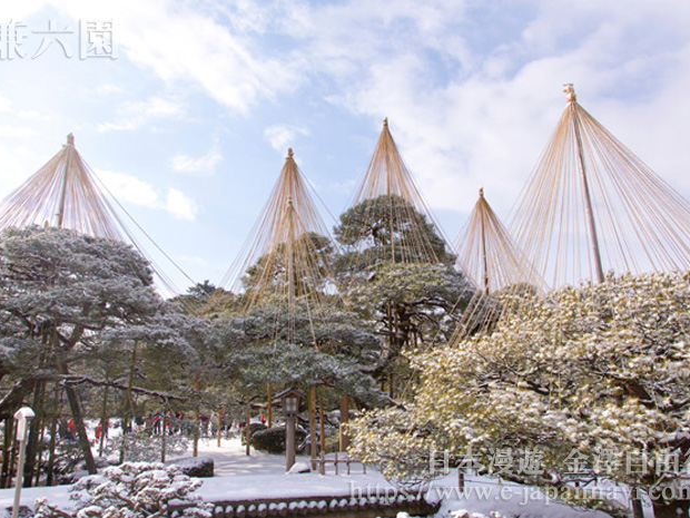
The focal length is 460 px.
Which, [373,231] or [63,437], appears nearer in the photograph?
[63,437]

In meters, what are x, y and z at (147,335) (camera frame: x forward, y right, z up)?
(9.08, -3.88, -1.51)

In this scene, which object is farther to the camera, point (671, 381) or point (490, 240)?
point (490, 240)

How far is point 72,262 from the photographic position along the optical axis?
358 inches

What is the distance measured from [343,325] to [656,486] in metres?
7.66

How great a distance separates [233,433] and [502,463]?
19.2 meters

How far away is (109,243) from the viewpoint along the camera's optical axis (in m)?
10.2

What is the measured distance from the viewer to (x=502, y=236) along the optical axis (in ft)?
43.5

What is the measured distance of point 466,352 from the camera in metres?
5.84

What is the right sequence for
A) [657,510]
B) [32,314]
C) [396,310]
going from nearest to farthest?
[657,510]
[32,314]
[396,310]

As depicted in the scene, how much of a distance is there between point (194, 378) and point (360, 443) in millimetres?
6648

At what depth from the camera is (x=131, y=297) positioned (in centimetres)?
923

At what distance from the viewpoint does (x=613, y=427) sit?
4.28 meters

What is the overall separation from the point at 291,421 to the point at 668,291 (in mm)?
7856

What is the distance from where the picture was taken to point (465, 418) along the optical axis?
5606mm

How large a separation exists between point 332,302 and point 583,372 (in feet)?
28.4

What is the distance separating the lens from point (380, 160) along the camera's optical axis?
49.9ft

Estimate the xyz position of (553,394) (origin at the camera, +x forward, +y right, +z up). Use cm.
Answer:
(558, 255, -165)

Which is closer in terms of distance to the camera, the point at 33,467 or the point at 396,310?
the point at 33,467

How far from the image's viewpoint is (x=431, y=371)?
6.27 metres

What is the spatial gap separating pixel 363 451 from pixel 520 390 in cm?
257

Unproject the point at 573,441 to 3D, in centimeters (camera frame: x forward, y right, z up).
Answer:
(439, 220, -175)

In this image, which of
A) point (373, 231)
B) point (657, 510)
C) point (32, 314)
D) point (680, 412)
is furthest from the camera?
point (373, 231)
